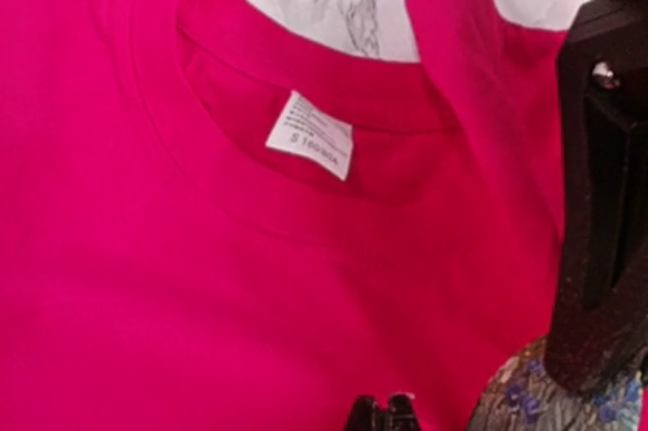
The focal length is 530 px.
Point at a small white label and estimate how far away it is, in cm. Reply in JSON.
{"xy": [303, 131], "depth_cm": 17.9}
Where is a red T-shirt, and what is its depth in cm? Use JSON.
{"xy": [148, 304], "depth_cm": 15.6}
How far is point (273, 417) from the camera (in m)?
0.147
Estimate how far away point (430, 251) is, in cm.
17.2
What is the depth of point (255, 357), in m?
0.154
